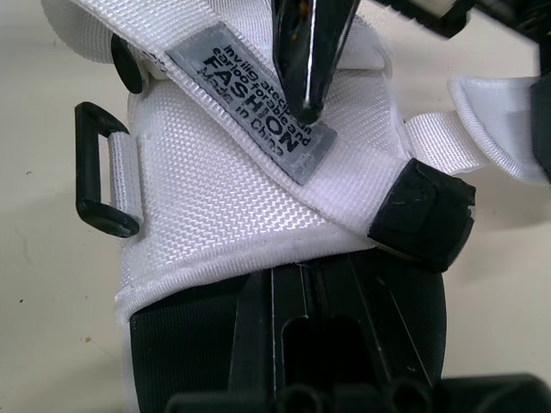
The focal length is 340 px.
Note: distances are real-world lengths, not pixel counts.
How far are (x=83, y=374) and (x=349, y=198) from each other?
0.337 ft

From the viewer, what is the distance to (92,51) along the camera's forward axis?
101mm

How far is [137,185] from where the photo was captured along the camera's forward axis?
4.05 inches

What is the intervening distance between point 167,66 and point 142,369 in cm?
7.9

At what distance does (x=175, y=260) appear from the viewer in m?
0.086

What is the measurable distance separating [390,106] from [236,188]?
56 millimetres

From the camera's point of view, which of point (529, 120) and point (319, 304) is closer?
point (319, 304)

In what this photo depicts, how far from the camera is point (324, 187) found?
0.262ft

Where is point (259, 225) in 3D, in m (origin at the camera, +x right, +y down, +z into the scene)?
(-0.004, 0.004, 0.078)

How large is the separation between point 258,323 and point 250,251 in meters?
0.020

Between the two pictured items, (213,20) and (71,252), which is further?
(71,252)

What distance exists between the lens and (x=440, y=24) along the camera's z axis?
0.106 meters

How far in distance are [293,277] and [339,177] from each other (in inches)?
1.05

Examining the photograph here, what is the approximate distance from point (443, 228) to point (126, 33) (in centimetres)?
9.3

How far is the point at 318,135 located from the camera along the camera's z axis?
0.286 feet

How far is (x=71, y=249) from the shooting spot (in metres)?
0.137

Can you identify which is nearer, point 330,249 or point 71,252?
point 330,249

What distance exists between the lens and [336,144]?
86mm

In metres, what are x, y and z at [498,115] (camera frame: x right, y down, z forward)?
(0.071, -0.029, 0.108)

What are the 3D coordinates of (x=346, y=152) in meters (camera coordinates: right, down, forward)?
(0.018, -0.014, 0.086)

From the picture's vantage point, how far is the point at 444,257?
0.086 meters
